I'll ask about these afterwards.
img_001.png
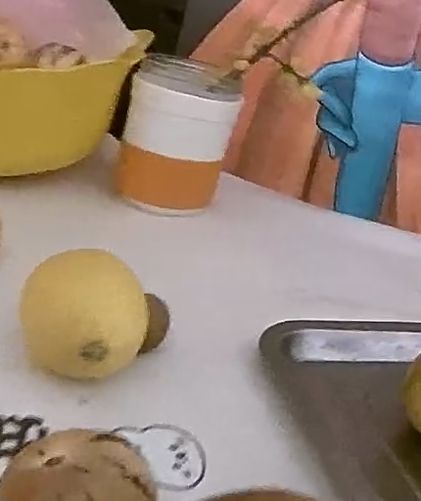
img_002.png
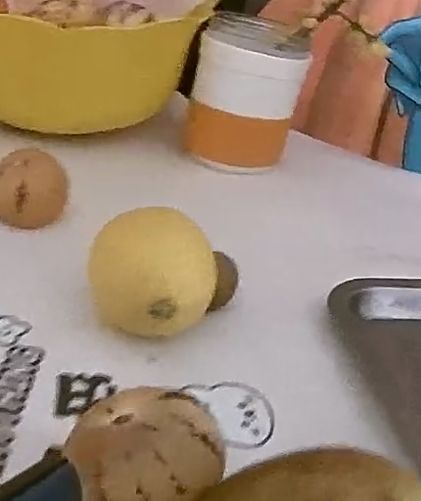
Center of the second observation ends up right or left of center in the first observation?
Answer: Left
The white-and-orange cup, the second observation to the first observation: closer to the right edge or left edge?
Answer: Left edge
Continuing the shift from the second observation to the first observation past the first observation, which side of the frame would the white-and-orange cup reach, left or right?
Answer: Left
